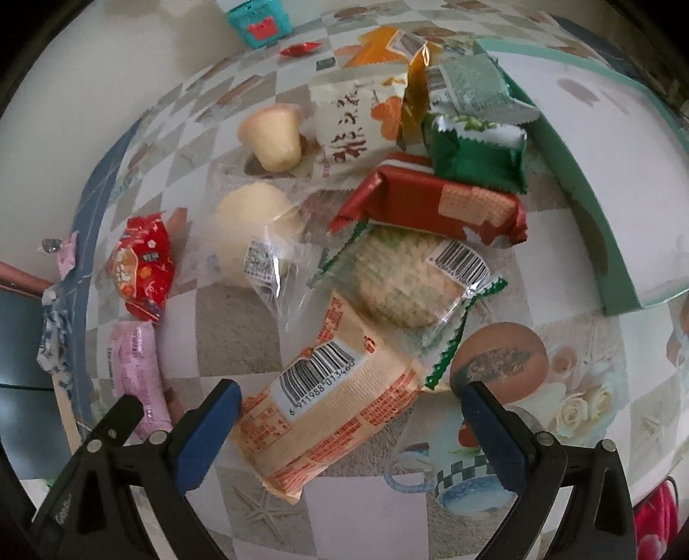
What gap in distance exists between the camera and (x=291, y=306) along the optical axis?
139 mm

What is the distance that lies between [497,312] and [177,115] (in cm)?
44.2

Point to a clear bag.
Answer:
[259,228]

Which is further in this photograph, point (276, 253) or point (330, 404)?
point (276, 253)

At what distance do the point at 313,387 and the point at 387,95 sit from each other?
6.08 inches

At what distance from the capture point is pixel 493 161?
0.079 m

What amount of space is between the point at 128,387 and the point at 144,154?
1.095ft

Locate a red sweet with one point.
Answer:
(302, 48)

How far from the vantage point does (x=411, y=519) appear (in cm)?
10.1

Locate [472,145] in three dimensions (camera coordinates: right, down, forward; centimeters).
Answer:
(4.6, -5.9, 7.8)

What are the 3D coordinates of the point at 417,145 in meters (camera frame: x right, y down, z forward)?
(0.044, -0.100, 0.143)

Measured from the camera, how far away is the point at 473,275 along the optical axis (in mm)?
100

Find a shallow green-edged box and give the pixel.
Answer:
[577,207]

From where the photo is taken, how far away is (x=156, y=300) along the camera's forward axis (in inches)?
6.34

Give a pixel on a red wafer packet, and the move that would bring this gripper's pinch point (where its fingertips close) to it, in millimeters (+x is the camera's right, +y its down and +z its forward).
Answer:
(431, 203), offset (30, -75, -37)

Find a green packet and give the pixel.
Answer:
(478, 160)

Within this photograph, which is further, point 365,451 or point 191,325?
point 191,325

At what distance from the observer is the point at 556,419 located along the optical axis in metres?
0.094

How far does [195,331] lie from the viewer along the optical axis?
0.159 m

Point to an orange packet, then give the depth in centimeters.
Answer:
[327,414], 9.4 centimeters

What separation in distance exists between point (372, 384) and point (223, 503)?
14.7 centimetres

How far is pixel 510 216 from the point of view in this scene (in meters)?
0.088

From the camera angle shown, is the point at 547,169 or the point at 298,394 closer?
the point at 298,394
